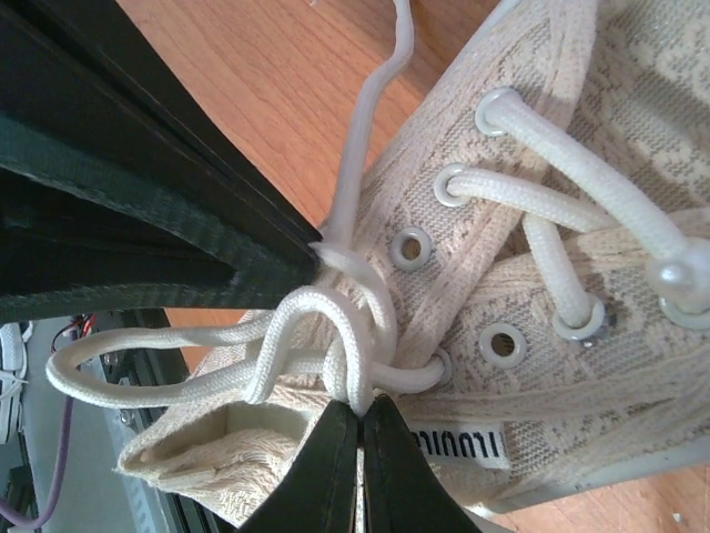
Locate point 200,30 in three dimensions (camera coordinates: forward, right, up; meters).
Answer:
(0.253, -0.091, 0.138)

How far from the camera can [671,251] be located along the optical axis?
2.41 inches

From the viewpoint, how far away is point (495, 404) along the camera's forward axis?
0.273 ft

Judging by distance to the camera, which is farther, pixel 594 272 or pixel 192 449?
pixel 192 449

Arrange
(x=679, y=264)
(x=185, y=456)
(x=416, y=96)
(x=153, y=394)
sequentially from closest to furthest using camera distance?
(x=679, y=264)
(x=153, y=394)
(x=185, y=456)
(x=416, y=96)

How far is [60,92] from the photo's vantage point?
2.35 inches

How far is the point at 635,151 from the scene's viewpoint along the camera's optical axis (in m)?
0.08

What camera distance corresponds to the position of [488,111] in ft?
0.27

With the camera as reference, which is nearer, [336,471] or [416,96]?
[336,471]

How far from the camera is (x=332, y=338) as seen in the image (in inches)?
3.83

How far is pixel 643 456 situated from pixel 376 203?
0.221ft

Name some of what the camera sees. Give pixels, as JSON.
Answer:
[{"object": "looped lace", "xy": [322, 322]}]

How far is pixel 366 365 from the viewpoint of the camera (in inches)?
3.19

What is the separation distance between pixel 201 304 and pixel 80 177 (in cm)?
3.7

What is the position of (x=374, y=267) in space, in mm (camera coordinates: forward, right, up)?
(92, 4, 0)

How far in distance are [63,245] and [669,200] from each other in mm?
119

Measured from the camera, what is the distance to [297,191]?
197mm

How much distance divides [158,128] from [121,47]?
0.051 ft
